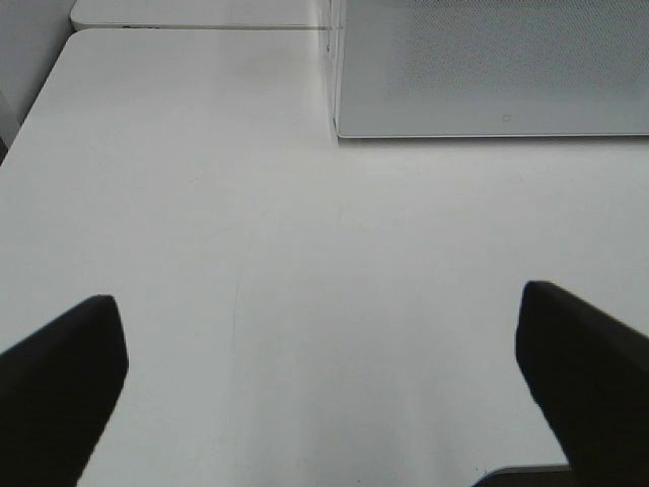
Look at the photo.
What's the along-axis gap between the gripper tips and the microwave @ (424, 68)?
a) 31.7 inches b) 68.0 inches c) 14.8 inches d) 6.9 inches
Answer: c)
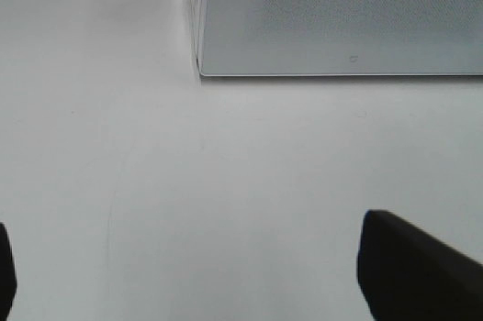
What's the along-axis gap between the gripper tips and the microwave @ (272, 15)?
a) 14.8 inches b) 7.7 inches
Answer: a)
